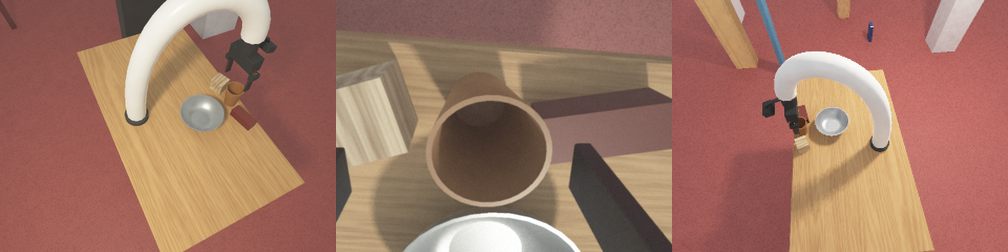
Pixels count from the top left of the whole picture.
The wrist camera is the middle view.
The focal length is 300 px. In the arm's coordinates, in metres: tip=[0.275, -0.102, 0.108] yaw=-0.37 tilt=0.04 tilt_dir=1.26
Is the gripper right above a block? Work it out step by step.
Block: pixel (610, 123)
Going straight down, the gripper lands at: (459, 92)
Gap right in the image ≈ 0.104 m
Gap up in the image ≈ -0.014 m
Image right, in the arm's axes = (cos(yaw), sin(yaw)) = (cos(-0.37), sin(-0.37)) = (0.932, -0.362)
Image up, in the arm's axes = (-sin(yaw), cos(yaw)) = (0.362, 0.932)
Move = gap right * image right + gap up * image up = 0.104 * (0.932, -0.362) + (-0.014) * (0.362, 0.932) = (0.092, -0.051) m
Target = tip + move = (0.275, -0.102) + (0.092, -0.051) = (0.367, -0.153) m
Distance to move = sqrt(0.092^2 + (-0.051)^2) = 0.105 m
Lined up (within 0.02 m)? 0.105 >= 0.02, so no
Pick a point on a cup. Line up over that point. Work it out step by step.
Cup: pixel (487, 144)
Going straight down, the gripper lands at: (459, 92)
Gap right in the image ≈ 0.020 m
Gap up in the image ≈ -0.031 m
Image right, in the arm's axes = (cos(yaw), sin(yaw)) = (cos(-0.37), sin(-0.37)) = (0.932, -0.362)
Image up, in the arm's axes = (-sin(yaw), cos(yaw)) = (0.362, 0.932)
Move = gap right * image right + gap up * image up = 0.020 * (0.932, -0.362) + (-0.031) * (0.362, 0.932) = (0.007, -0.036) m
Target = tip + move = (0.275, -0.102) + (0.007, -0.036) = (0.282, -0.138) m
Distance to move = sqrt(0.007^2 + (-0.036)^2) = 0.037 m
Lined up before the move (within 0.02 m)? 0.037 >= 0.02, so no
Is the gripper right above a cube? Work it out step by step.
Cube: pixel (363, 113)
Going straight down, the gripper lands at: (459, 92)
Gap right in the image ≈ -0.060 m
Gap up in the image ≈ 0.003 m
Image right, in the arm's axes = (cos(yaw), sin(yaw)) = (cos(-0.37), sin(-0.37)) = (0.932, -0.362)
Image up, in the arm's axes = (-sin(yaw), cos(yaw)) = (0.362, 0.932)
Move = gap right * image right + gap up * image up = -0.060 * (0.932, -0.362) + 0.003 * (0.362, 0.932) = (-0.055, 0.025) m
Target = tip + move = (0.275, -0.102) + (-0.055, 0.025) = (0.220, -0.077) m
Distance to move = sqrt((-0.055)^2 + 0.025^2) = 0.060 m
Lined up (within 0.02 m)? 0.060 >= 0.02, so no
